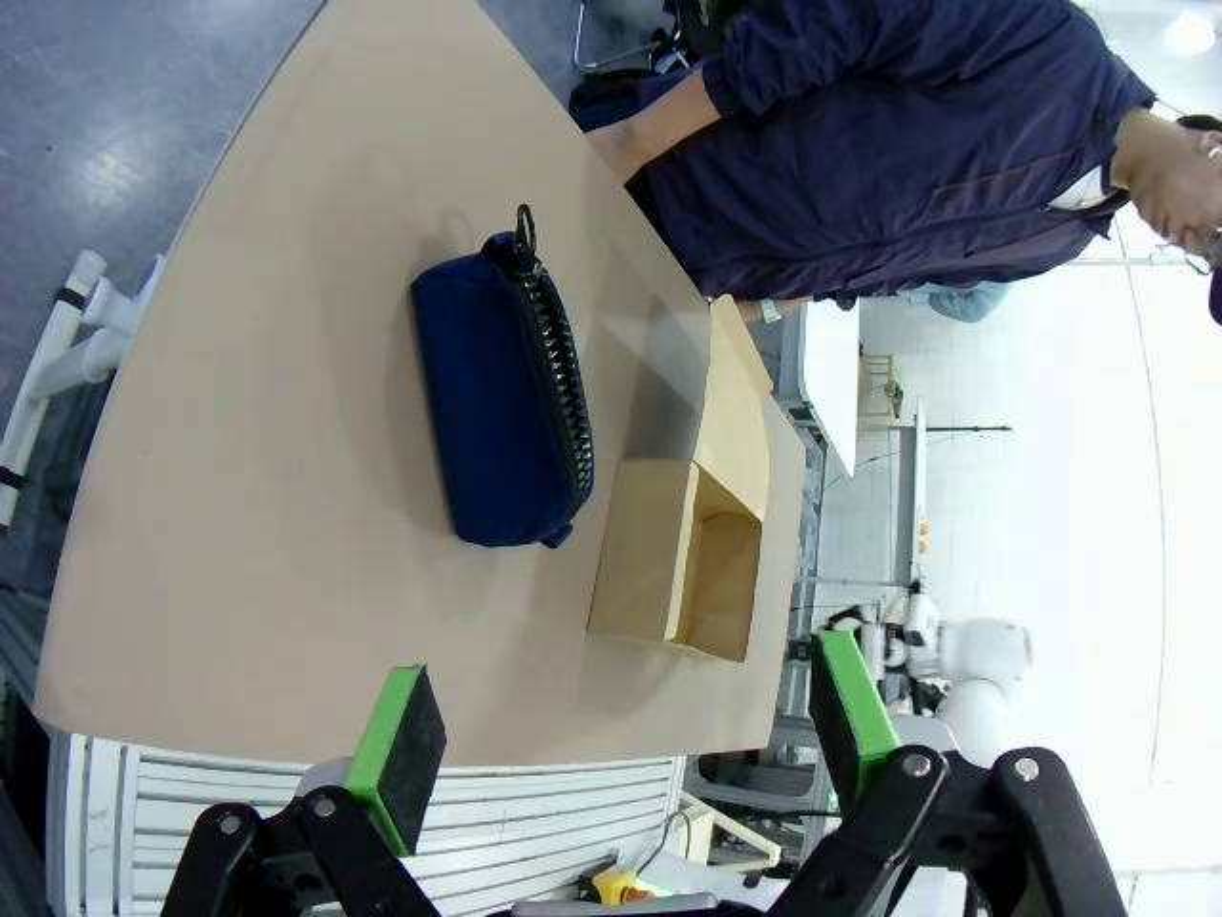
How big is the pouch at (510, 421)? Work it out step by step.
True size ≈ 20.5 cm
Opposite edges: (478, 252), (534, 543)
Size in the image = √((534 - 478)² + (543 - 252)²) = 296 px
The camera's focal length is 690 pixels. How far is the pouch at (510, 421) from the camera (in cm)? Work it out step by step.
Distance from the camera = focal length × true size / size in the image = 690 × 20.5 / 296 = 47.8 cm
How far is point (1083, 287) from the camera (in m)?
4.04
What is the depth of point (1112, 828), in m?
2.90
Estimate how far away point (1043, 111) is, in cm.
61.8
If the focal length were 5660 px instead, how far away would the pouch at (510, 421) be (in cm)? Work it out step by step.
Distance from the camera = focal length × true size / size in the image = 5660 × 20.5 / 296 = 392.0 cm
